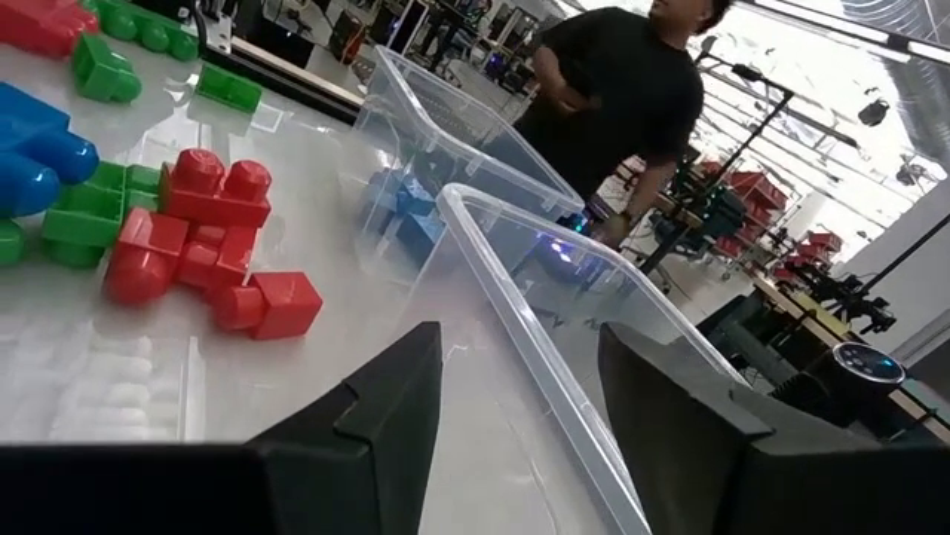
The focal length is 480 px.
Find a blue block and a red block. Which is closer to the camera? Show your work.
Blue block: pixel (48, 156), depth: about 24.3 cm
Red block: pixel (269, 309), depth: about 29.3 cm
Compare the depths: 24.3 < 29.3
Answer: blue block
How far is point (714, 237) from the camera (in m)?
3.555
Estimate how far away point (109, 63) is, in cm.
40.9
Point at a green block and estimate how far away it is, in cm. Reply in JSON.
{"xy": [226, 88], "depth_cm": 54.5}
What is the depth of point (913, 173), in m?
3.647
